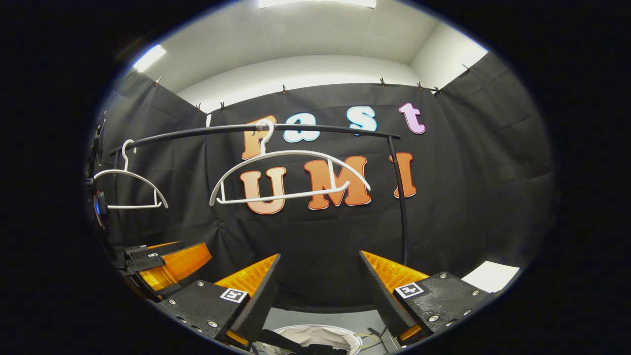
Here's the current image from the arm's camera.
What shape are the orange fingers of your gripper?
Pointed, like triangular wedges
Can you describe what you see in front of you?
Hangers are on a dark rail in front of a black curtain with colorful letters on it, with your gripper fingers in the foreground.
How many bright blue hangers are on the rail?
The hangers on the rail are white, not bright blue, and there are two of them.
How much further from the lens than the rail at [254, 127] is the surface at [374, 135], in millimetres?
136 millimetres
